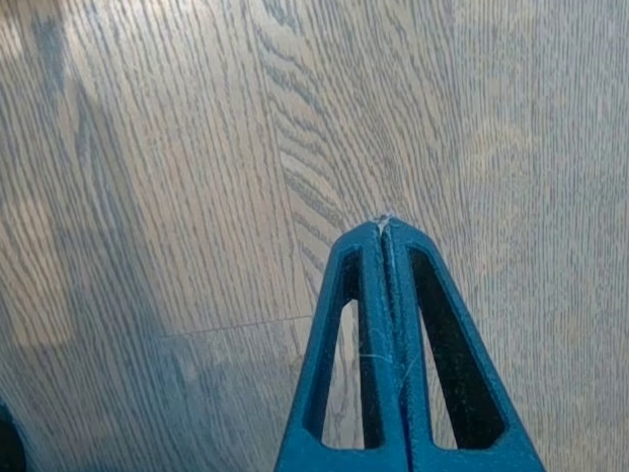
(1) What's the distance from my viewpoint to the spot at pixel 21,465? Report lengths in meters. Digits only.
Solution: 0.553
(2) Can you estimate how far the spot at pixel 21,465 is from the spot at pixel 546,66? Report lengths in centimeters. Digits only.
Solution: 52.2
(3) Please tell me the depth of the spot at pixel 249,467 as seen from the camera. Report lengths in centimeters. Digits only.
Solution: 56.1
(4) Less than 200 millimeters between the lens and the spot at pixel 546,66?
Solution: no
